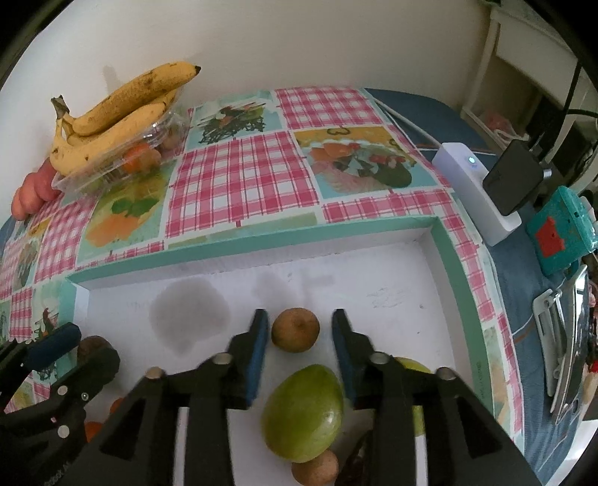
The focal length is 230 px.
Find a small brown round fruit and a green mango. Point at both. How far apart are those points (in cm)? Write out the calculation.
Small brown round fruit: at (295, 329), depth ≈ 11.1 cm
Green mango: at (304, 413), depth ≈ 8.4 cm
Difference in the image plane ≈ 3.2 cm
Depth difference = 11.1 - 8.4 = 2.7 cm
Distance = √(difference in the image plane² + depth difference²) = √(3.2² + 2.7²) = 4.2 cm
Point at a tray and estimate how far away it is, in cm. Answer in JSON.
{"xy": [374, 284], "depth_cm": 14.4}
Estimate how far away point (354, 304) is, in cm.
13.8
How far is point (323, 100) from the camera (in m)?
0.259
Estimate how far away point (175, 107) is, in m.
0.171
